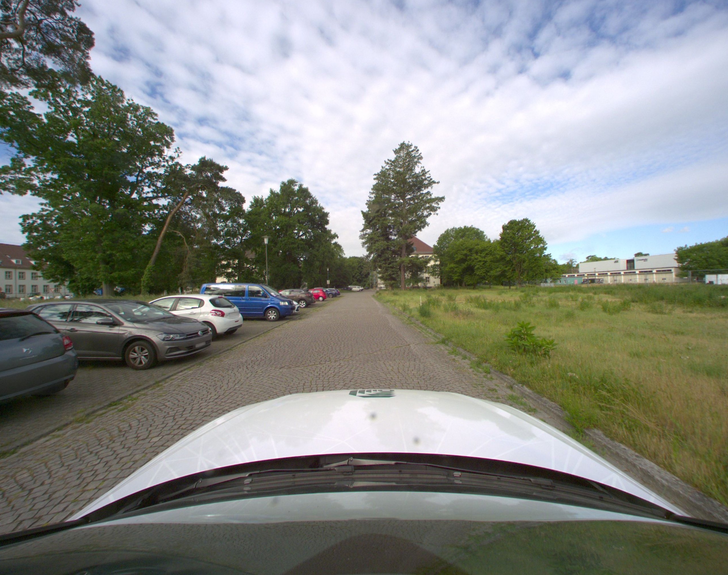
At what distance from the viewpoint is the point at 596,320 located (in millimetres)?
9885

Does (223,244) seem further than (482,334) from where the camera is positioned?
Yes

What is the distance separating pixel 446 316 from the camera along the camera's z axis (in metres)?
11.5

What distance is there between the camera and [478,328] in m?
7.33

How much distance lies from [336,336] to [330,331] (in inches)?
42.0

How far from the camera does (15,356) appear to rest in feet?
12.0

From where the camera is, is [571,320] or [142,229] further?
[142,229]

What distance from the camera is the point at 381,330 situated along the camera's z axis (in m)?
9.80

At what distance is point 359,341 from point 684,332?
852 cm

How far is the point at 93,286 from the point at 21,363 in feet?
222

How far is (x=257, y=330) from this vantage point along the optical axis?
11.1 metres

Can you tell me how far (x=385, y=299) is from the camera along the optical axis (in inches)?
1172

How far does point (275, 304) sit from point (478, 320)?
9.56 meters

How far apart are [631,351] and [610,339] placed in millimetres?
1318

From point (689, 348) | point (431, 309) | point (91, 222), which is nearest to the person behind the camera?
point (689, 348)

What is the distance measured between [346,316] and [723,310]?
15673 mm

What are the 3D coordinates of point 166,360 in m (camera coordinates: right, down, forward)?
(-4.25, 1.54, 6.04)

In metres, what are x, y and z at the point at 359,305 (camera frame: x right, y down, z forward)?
(-0.32, 1.50, 23.66)

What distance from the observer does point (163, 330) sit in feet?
19.7

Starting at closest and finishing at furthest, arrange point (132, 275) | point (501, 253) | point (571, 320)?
point (571, 320) → point (132, 275) → point (501, 253)

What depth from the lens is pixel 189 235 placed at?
38.8 meters

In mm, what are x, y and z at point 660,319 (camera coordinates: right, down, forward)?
(10330, 1105, 9490)

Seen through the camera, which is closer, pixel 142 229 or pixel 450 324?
pixel 450 324
